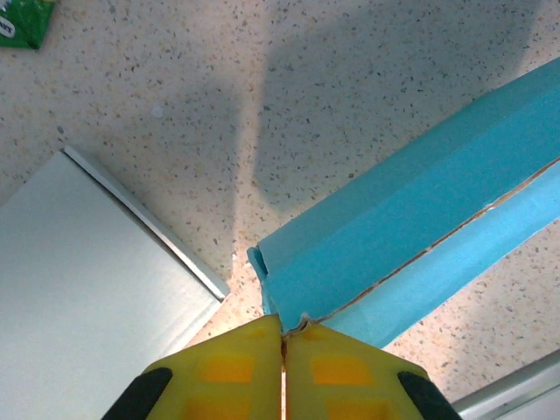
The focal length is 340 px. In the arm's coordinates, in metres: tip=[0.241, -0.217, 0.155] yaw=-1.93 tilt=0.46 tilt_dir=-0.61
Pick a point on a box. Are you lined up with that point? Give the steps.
Box: pixel (410, 228)
Where the gripper would land: (260, 253)
Gap right in the image ≈ 0.050 m
Gap up in the image ≈ 0.026 m
Image right, in the arm's axes = (cos(yaw), sin(yaw)) = (cos(-1.93), sin(-1.93)) = (-0.352, -0.936)
Image up, in the arm's axes = (-sin(yaw), cos(yaw)) = (0.936, -0.352)
Move = gap right × image right + gap up × image up = 0.050 × (-0.352, -0.936) + 0.026 × (0.936, -0.352) = (0.007, -0.056) m
Goal = tip + move = (0.241, -0.217) + (0.007, -0.056) = (0.248, -0.273) m
Length of the move = √(0.007² + (-0.056)²) = 0.056 m
Lined up (within 0.02 m)? 0.056 ≥ 0.02, so no
